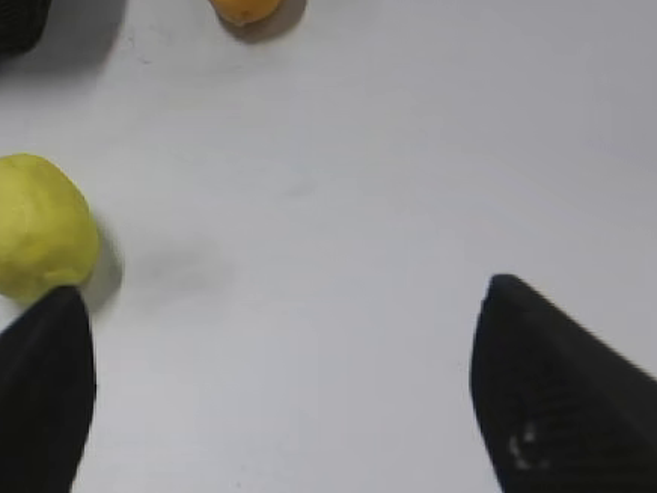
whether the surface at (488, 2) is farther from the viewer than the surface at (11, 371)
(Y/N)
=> Y
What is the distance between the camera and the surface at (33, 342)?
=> approximately 9.6 cm
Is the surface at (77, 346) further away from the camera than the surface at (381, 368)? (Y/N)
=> N
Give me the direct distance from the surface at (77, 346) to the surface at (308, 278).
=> approximately 26.5 cm
